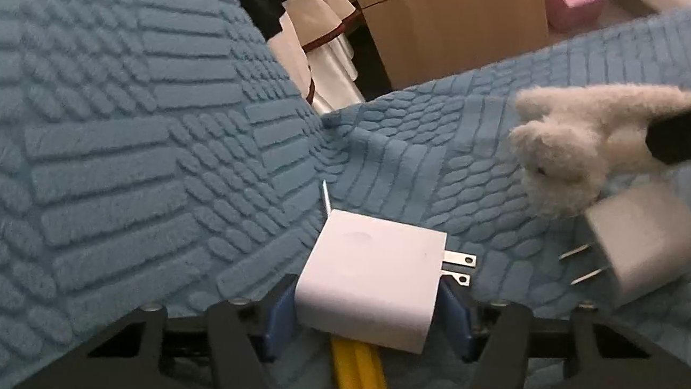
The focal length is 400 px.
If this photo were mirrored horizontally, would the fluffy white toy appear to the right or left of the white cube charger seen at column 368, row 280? left
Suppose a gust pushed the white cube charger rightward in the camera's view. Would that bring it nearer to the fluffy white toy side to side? yes
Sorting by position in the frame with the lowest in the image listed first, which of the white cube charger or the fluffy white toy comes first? the white cube charger
